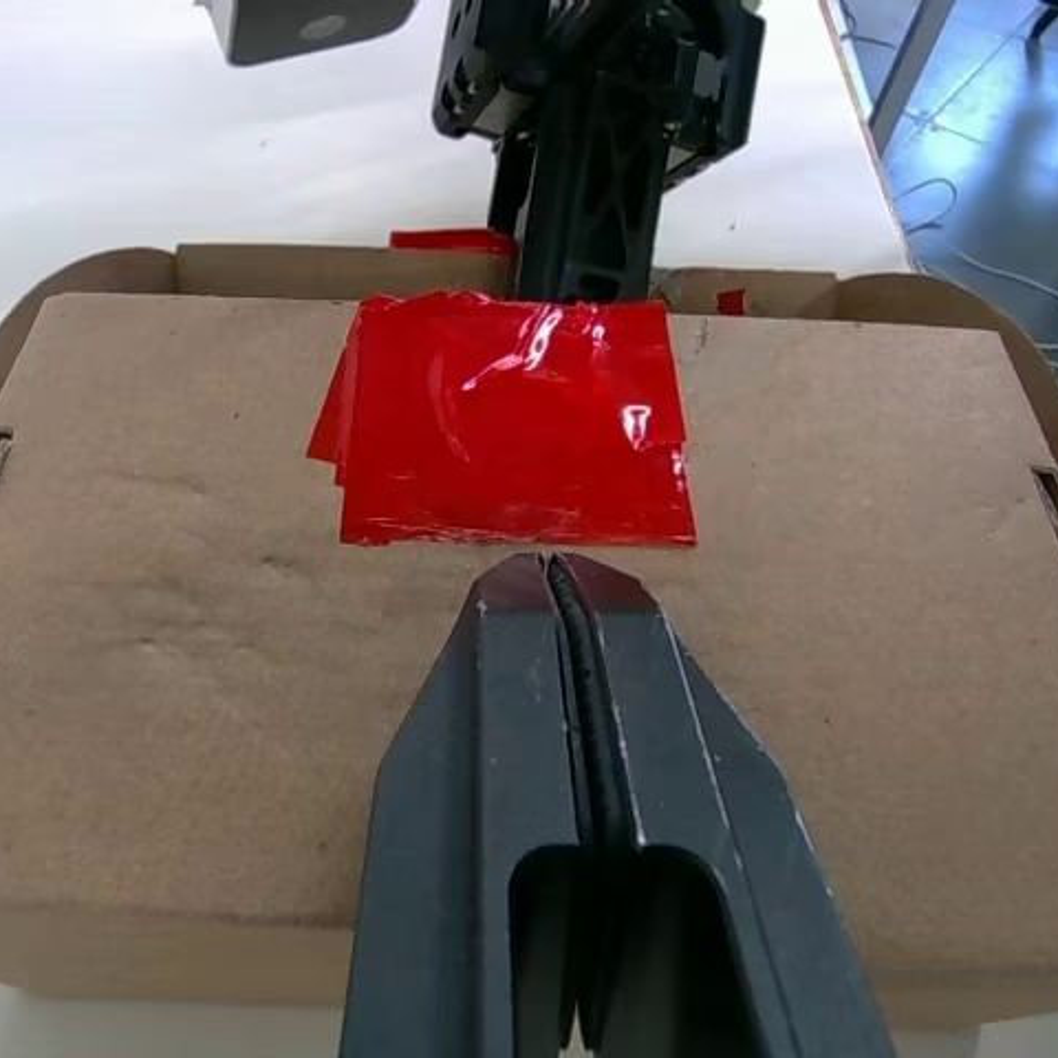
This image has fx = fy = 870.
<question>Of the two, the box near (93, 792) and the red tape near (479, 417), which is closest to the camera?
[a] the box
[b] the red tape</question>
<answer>a</answer>
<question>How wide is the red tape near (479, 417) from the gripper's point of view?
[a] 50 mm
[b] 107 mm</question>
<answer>a</answer>
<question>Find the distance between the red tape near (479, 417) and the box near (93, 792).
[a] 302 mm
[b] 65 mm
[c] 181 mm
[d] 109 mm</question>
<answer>b</answer>
